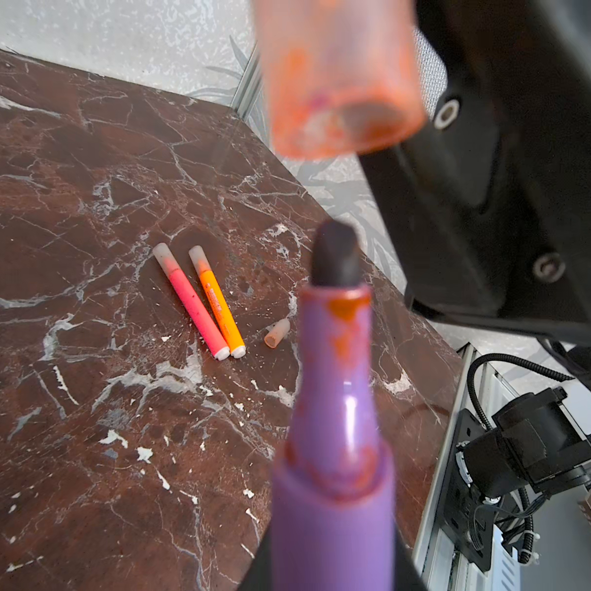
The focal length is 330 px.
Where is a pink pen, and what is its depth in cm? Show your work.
Location: (185, 292)
Opposite edges: (158, 244), (225, 358)
Size in the image = √((225 − 158)² + (358 − 244)²) = 132 px
Physical size ≈ 13.5 cm
Distance from the camera = focal length × physical size / size in the image = 330 × 13.5 / 132 = 33.8 cm
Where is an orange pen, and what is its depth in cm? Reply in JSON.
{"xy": [218, 304], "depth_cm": 34.3}
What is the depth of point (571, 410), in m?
0.33
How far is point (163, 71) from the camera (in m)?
0.61
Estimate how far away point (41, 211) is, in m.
0.30
